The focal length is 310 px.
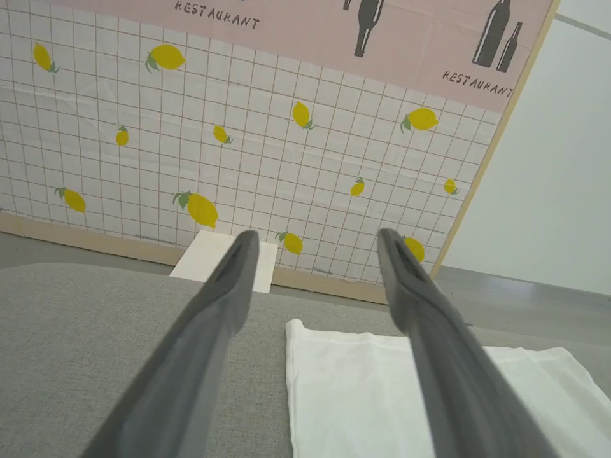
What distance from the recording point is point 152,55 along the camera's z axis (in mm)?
669

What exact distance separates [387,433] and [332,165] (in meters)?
0.633

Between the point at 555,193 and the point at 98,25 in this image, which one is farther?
the point at 555,193

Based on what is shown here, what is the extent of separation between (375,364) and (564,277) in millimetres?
1269

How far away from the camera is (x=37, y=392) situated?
226 mm

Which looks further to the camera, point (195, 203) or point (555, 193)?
point (555, 193)

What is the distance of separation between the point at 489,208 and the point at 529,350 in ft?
2.514

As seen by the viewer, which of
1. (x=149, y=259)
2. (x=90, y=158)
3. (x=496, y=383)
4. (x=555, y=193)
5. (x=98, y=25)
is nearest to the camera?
(x=496, y=383)

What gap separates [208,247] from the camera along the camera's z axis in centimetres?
81.8

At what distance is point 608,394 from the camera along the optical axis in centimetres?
34.0

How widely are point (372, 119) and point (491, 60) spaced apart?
11.46 inches

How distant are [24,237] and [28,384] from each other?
93.1cm

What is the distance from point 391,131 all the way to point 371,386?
0.620 meters

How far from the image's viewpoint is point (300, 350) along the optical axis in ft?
1.000

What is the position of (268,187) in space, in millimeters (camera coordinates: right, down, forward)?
(-97, -111, 817)

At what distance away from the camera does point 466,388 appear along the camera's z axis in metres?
0.063

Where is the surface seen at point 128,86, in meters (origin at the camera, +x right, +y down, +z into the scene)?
(-0.410, -0.331, 0.700)

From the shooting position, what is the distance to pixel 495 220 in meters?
1.061

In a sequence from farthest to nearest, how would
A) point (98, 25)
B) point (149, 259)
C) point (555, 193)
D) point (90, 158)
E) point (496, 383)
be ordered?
point (555, 193)
point (149, 259)
point (90, 158)
point (98, 25)
point (496, 383)

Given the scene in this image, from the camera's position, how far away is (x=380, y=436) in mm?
241

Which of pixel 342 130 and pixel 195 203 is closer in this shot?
pixel 342 130

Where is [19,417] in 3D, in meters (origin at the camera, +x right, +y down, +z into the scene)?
(-0.198, 0.131, 0.207)

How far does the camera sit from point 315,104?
721 mm
